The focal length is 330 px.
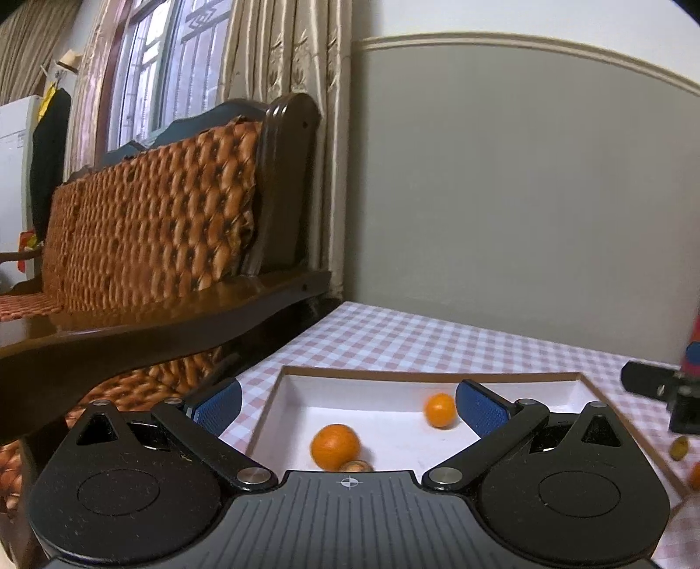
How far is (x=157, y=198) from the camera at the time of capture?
597 millimetres

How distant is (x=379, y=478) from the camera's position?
6.1 centimetres

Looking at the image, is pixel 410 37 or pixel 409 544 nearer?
pixel 409 544

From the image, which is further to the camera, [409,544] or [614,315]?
[614,315]

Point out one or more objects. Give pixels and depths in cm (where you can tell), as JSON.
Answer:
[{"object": "brownish fruit", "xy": [356, 466]}, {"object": "wooden sofa", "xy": [152, 245], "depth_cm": 58.5}]

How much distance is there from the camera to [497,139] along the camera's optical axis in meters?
0.471

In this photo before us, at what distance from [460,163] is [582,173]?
0.222 meters

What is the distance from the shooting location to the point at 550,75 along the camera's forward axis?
15.23 inches

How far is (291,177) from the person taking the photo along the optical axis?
0.522 meters

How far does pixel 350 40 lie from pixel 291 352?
1.931ft

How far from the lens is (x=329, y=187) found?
579mm

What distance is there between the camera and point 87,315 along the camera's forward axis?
0.823 ft

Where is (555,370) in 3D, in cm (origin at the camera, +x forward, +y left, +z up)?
(38.7, -28.9, -9.7)

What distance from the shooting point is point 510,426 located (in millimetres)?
77

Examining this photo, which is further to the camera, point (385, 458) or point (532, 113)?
point (532, 113)

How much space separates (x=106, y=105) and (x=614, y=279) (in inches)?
81.46

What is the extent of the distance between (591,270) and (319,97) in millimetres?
586

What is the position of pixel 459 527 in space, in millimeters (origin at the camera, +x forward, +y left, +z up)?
(45, -19, -40)
